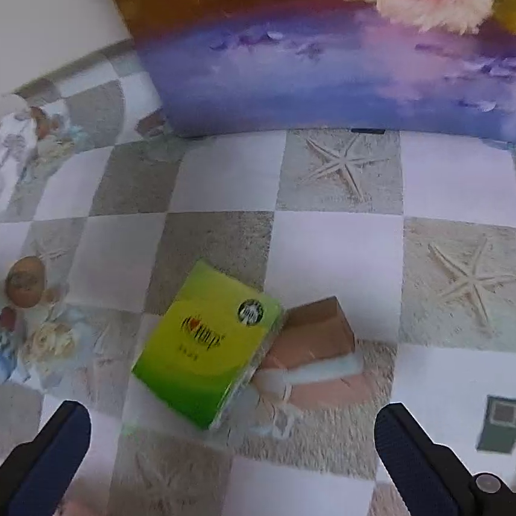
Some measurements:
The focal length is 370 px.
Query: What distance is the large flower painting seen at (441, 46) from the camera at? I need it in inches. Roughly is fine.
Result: The camera is 5in from the large flower painting seen at (441, 46).
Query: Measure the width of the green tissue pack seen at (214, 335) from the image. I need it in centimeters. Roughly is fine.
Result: Around 5cm across.
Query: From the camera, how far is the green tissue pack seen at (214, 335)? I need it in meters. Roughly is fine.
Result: That's 0.16m.
